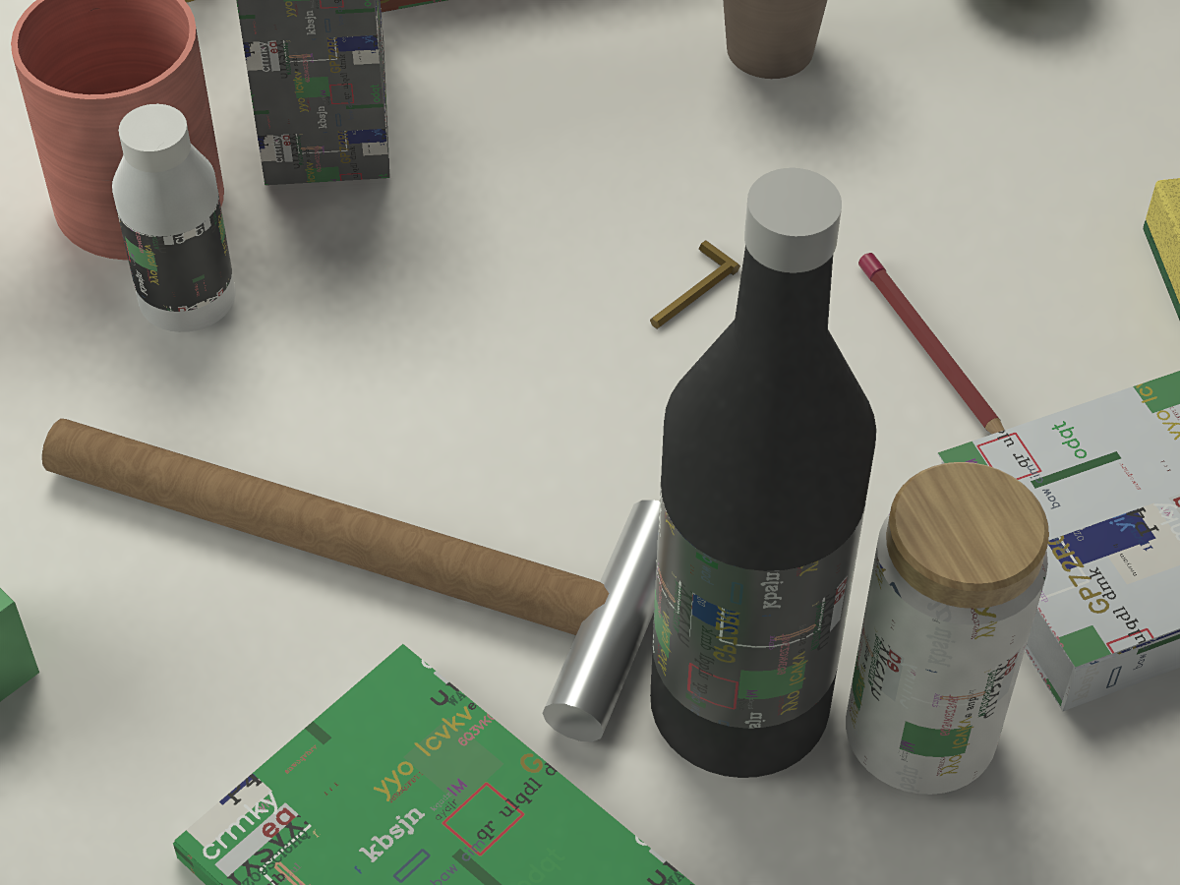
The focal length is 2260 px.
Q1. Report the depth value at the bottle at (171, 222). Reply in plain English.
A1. Somewhere near 102.0 centimeters.

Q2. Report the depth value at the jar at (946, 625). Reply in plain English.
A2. Somewhere near 82.5 centimeters.

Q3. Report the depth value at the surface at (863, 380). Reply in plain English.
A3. Somewhere near 106.3 centimeters.

